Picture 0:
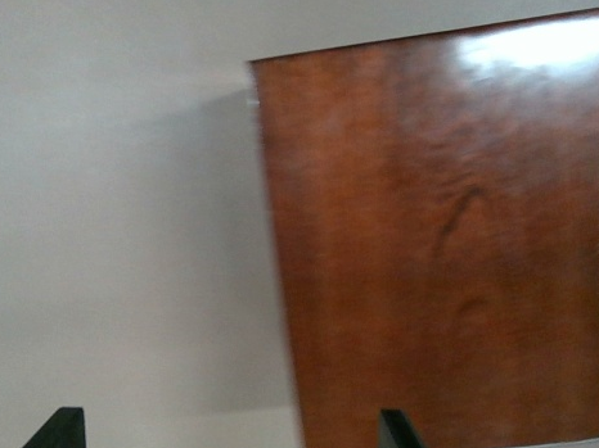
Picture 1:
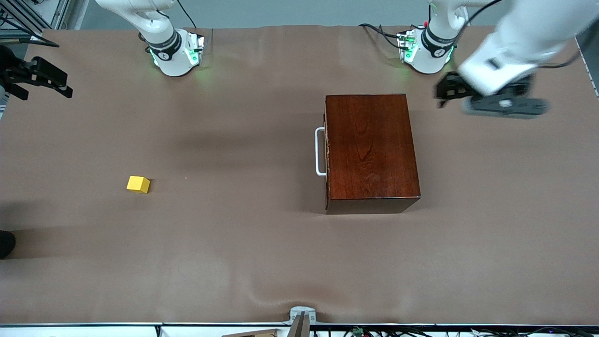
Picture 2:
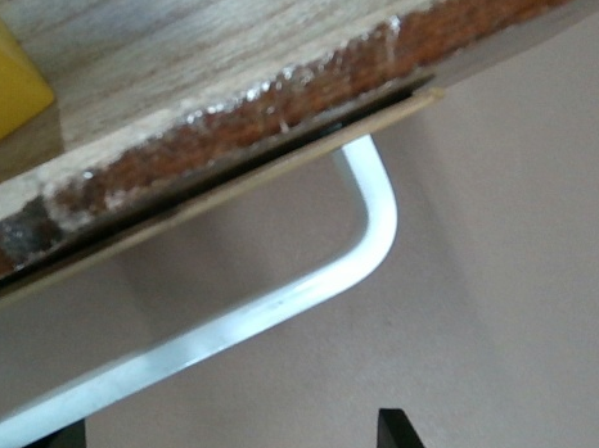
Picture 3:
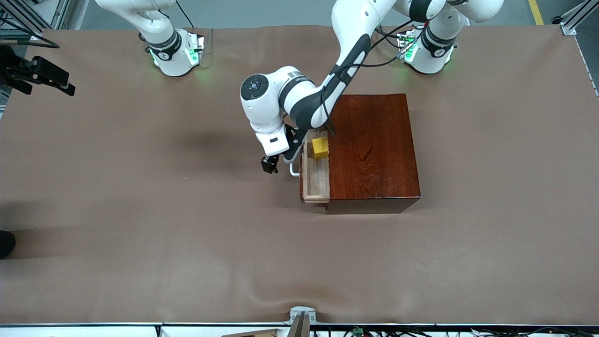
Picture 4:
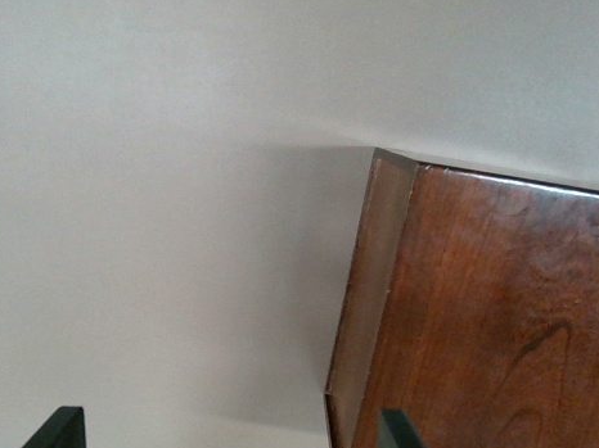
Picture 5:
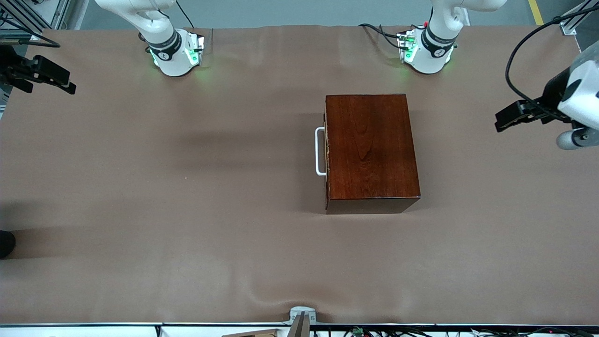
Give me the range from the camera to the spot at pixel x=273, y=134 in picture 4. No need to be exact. Approximately 62 centimeters.
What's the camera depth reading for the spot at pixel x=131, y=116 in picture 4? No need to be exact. Approximately 61 centimeters.
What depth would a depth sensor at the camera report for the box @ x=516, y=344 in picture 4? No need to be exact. Approximately 45 centimeters.
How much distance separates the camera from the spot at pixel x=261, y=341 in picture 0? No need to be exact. Approximately 63 centimeters.
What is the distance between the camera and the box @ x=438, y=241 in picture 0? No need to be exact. Approximately 39 centimeters.
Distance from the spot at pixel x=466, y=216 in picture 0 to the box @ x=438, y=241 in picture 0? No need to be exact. Approximately 3 centimeters.
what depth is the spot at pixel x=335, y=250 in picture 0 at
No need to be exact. Approximately 39 centimeters.
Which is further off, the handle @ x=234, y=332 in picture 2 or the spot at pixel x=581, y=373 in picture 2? The spot at pixel x=581, y=373 in picture 2.
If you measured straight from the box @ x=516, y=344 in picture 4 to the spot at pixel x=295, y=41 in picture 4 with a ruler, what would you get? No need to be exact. Approximately 41 centimeters.
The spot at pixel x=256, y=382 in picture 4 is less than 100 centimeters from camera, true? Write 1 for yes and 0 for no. 1
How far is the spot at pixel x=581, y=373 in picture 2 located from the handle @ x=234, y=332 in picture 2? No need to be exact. Approximately 25 centimeters.
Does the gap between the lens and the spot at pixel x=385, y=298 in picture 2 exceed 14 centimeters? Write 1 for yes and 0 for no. 1
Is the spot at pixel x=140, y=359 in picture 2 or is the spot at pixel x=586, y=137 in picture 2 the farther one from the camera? The spot at pixel x=586, y=137 in picture 2.
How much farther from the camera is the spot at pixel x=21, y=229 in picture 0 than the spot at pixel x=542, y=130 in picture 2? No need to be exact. 31 centimeters.
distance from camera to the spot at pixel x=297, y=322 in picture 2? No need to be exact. Approximately 26 centimeters.
